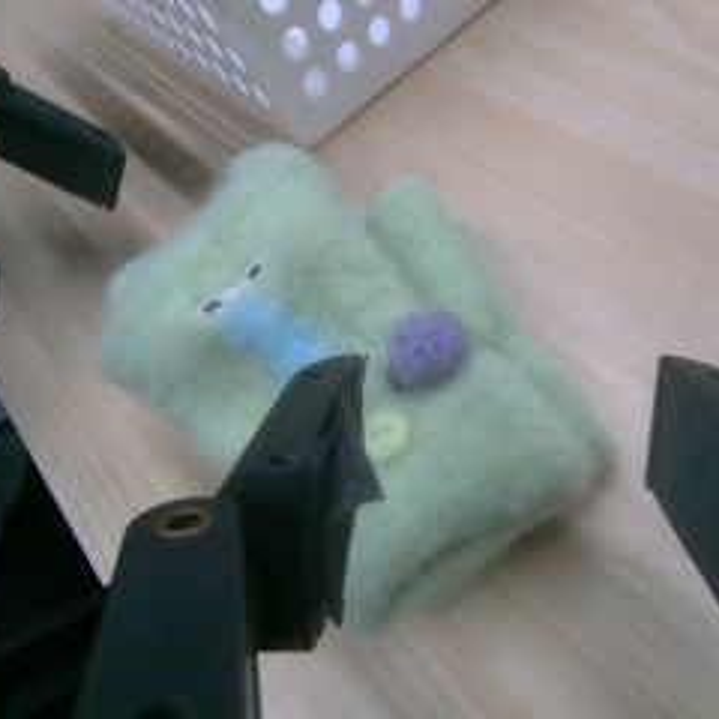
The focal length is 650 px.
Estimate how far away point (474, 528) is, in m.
0.14
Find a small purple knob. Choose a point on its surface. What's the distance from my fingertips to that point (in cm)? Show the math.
Where the fingertips would meet: at (499, 409), depth ≈ 11.2 cm
Small purple knob: at (429, 337), depth ≈ 14.3 cm
Forward = object depth - fingertip depth = 14.3 - 11.2 = 3.1 cm
Right of the fingertips ≈ -1.3 cm
Down from the fingertips ≈ -1.4 cm
Distance = √(forward² + right² + down²) = √(3.1² + (-1.3)² + (-1.4)²) = 3.6 cm
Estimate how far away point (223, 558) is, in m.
0.06
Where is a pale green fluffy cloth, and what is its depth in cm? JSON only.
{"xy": [289, 280], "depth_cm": 14.6}
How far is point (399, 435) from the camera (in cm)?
13.9
